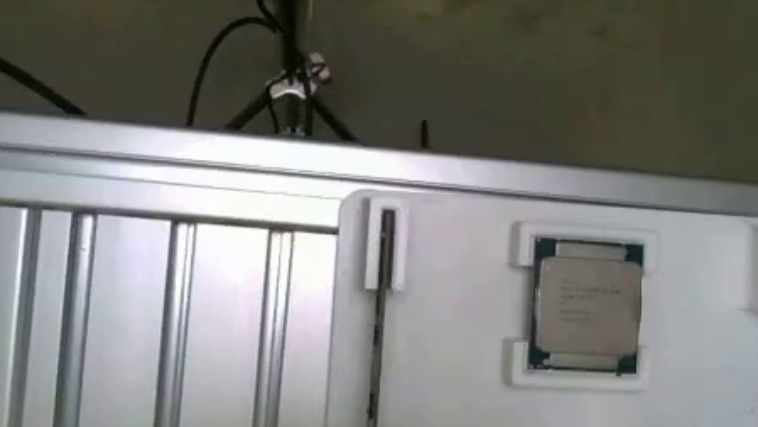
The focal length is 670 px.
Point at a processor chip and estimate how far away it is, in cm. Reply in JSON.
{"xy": [586, 282], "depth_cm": 26.2}
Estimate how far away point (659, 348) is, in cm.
27.8
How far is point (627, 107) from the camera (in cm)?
119.7
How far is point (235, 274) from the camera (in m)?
0.274
